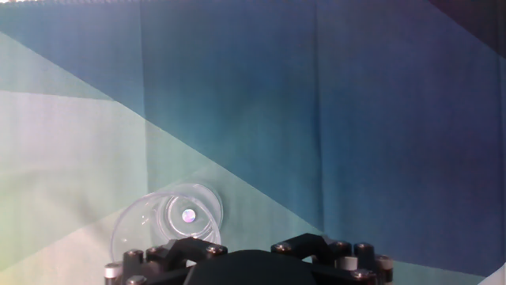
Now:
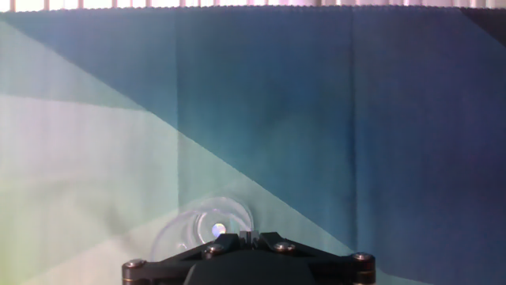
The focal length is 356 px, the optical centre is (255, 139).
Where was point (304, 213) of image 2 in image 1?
[272, 197]
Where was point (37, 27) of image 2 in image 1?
[5, 21]
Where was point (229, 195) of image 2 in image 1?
[198, 182]
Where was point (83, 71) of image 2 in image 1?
[51, 63]
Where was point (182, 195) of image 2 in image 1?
[151, 182]
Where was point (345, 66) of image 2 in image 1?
[308, 52]
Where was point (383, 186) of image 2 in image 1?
[348, 168]
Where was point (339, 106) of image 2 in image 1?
[304, 92]
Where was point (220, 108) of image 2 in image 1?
[188, 96]
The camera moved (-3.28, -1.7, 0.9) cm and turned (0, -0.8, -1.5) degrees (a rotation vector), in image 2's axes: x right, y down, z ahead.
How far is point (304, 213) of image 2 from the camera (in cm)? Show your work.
In image 1: (272, 197)
Lens distortion: small
Corrected for the turn = (272, 197) rotated by (0, 0.8, 1.5) degrees = (275, 198)
Disparity in x = 275 - 304 = -29 px
Pixels from centre = 275 - 255 = 20 px
Depth = (focal length * move right - pixels from centre * move ahead) / disparity = (356 * (-3.28) - 20 * 0.9) / (-29) = (-1167.68 - 18) / (-29) = -1185.68 / (-29) = 40.9 cm
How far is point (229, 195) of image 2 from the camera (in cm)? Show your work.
In image 1: (198, 182)
Lens distortion: small
Corrected for the turn = (198, 182) rotated by (0, 0.8, 1.5) degrees = (202, 180)
Disparity in x = 202 - 229 = -27 px
Pixels from centre = 202 - 255 = -53 px
Depth = (focal length * move right - pixels from centre * move ahead) / disparity = (356 * (-3.28) - (-53) * 0.9) / (-27) = (-1167.68 - (-47.7)) / (-27) = -1119.98 / (-27) = 41.5 cm
